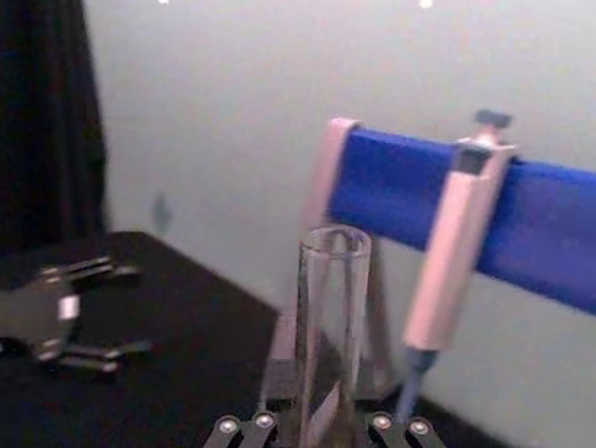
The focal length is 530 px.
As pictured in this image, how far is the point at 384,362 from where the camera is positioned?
53.3 centimetres

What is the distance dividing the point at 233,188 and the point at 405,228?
0.395 meters

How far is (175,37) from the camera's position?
2.385 feet

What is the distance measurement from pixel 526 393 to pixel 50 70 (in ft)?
2.889

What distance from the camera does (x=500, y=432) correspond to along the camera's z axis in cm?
47.0

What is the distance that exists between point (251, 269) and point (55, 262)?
0.314 meters

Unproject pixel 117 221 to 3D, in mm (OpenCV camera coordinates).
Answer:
(-347, -4, 1021)

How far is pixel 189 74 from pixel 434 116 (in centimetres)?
39.7

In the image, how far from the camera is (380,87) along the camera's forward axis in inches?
19.14

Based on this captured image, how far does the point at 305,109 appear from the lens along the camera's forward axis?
571 mm

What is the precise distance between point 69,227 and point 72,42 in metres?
0.338

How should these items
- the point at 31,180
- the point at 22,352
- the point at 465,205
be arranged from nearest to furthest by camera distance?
the point at 465,205 → the point at 22,352 → the point at 31,180

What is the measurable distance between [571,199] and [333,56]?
0.310m

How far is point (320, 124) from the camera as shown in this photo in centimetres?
55.8

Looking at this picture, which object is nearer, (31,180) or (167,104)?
(167,104)

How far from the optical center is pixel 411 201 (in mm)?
344

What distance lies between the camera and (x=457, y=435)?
0.471 metres

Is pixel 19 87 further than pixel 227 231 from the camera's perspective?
Yes

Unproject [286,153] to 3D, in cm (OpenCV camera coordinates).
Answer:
(-1.3, -8.2, 61.1)

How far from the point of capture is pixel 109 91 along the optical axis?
3.009 ft

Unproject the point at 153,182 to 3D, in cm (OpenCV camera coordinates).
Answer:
(-24.0, -6.8, 87.5)

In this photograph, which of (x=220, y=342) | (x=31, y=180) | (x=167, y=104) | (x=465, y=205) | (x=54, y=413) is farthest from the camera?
(x=31, y=180)

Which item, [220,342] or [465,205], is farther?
[220,342]
